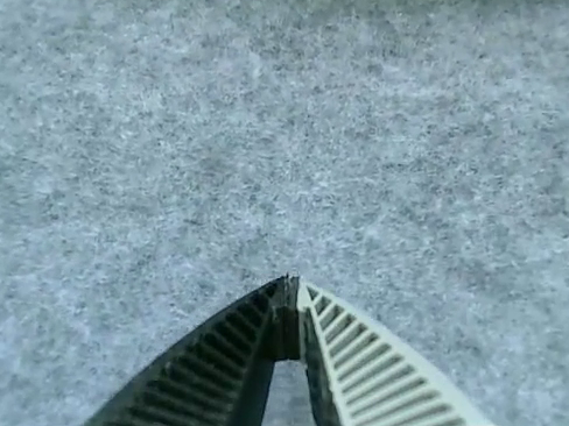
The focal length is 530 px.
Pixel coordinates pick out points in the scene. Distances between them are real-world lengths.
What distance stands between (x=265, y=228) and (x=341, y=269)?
0.068 ft

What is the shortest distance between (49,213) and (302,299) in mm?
63

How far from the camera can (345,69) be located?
0.13 meters

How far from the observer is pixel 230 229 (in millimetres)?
128

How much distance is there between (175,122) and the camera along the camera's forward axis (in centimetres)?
13.0

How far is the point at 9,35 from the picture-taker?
131 mm

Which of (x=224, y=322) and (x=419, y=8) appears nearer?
(x=224, y=322)

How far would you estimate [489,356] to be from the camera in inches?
4.98

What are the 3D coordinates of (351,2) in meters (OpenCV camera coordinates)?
(0.017, -0.053, 0.132)

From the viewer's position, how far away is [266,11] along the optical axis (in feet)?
0.43

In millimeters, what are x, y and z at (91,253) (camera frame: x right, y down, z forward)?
(-45, 9, 127)

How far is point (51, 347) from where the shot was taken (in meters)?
0.12

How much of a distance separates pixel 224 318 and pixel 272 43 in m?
0.07

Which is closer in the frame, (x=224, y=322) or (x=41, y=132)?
(x=224, y=322)

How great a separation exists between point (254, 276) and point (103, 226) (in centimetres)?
3.8

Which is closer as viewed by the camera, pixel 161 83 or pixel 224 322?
pixel 224 322

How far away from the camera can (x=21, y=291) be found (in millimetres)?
126

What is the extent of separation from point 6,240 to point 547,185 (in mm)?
131

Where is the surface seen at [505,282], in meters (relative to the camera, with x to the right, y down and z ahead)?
(0.054, 0.017, 0.128)

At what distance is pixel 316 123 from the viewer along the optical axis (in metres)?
0.13

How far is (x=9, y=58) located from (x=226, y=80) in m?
0.05
